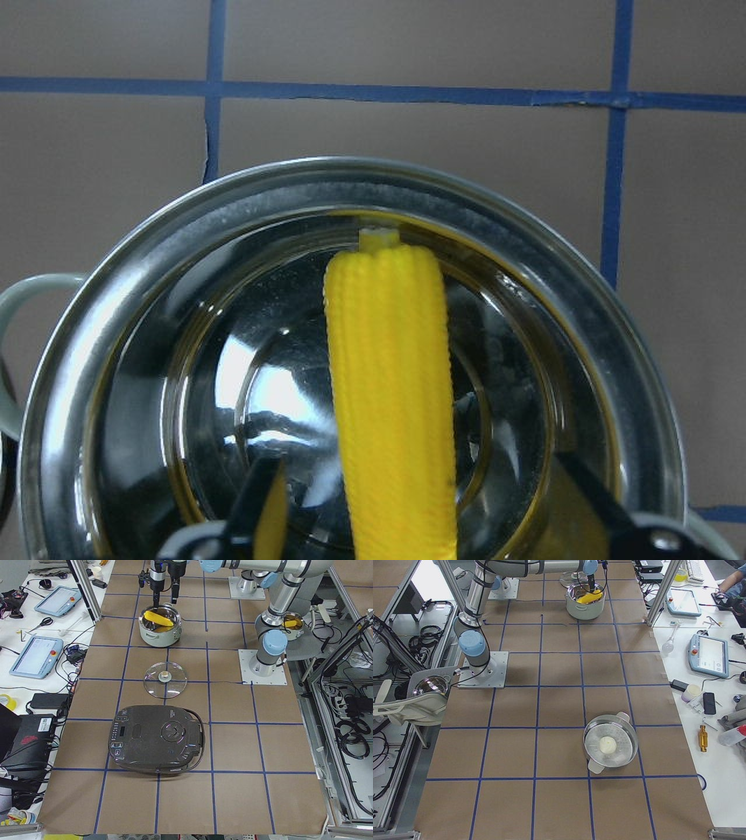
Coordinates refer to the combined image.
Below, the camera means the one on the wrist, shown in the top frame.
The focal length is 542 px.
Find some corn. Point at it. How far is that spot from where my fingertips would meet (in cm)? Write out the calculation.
Where the fingertips would meet: pixel (415, 477), depth ≈ 16.0 cm
Corn: pixel (392, 397), depth ≈ 23.2 cm
Forward = object depth - fingertip depth = 23.2 - 16.0 = 7.2 cm
Right of the fingertips ≈ -0.5 cm
Down from the fingertips ≈ -0.8 cm
Total distance = sqrt(forward^2 + right^2 + down^2) = sqrt(7.2^2 + (-0.5)^2 + (-0.8)^2) = 7.3 cm
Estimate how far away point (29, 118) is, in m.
0.342
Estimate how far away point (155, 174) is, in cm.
33.7
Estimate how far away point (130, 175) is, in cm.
33.8
